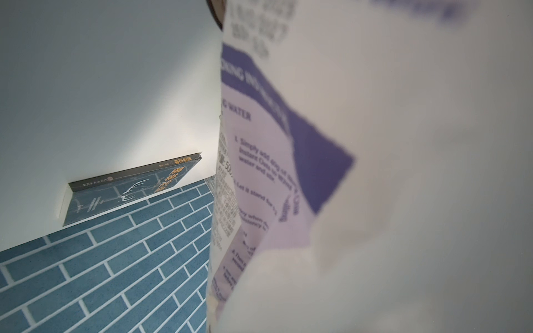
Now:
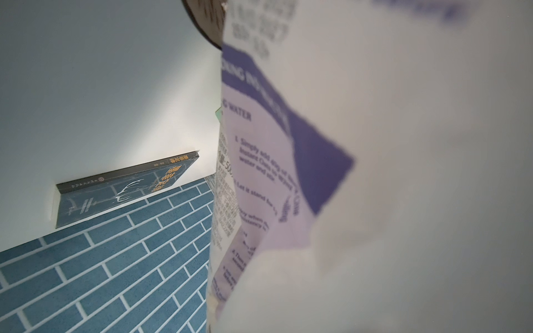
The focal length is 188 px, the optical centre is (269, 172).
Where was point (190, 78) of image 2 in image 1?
[198, 86]
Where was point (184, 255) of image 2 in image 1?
[184, 255]
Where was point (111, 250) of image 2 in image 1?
[113, 249]
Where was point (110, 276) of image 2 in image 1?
[112, 275]
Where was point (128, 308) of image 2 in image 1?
[129, 306]
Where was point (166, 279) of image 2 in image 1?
[166, 278]
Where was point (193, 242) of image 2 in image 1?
[193, 242]
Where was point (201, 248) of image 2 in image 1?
[201, 249]
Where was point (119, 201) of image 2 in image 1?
[124, 200]
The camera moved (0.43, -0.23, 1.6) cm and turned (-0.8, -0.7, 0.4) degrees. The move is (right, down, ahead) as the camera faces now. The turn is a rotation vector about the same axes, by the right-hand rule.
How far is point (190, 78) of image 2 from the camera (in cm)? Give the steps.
Match in image 1: (198, 86)
Lens distortion: small, but non-square pixels can throw off triangulation
Depth by eye ~ 19.8 cm
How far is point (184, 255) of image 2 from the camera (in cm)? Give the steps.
Match in image 1: (184, 255)
Lens distortion: small
Without the rotation = (184, 255) rotated by (0.8, 0.7, -0.4) degrees = (188, 252)
Parallax in x = 188 - 184 = 4 px, too small to triangulate
Depth by eye ~ 59.2 cm
